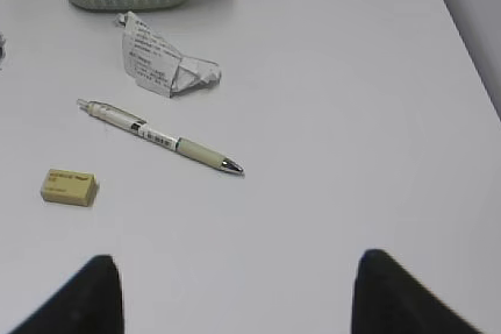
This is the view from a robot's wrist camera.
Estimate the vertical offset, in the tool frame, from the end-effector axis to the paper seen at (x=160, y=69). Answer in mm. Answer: 39 mm down
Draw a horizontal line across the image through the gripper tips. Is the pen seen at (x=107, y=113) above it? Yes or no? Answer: yes
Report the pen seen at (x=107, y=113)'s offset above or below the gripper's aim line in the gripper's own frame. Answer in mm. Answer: 66 mm down
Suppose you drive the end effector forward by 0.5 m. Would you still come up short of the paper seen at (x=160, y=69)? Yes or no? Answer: no
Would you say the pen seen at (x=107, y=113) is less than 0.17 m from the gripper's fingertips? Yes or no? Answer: no
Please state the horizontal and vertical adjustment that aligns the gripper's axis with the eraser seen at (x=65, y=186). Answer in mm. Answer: 118 mm to the left and 98 mm down
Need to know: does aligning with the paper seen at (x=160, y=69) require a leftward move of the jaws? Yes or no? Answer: yes
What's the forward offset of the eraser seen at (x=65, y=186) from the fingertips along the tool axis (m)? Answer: 0.262 m
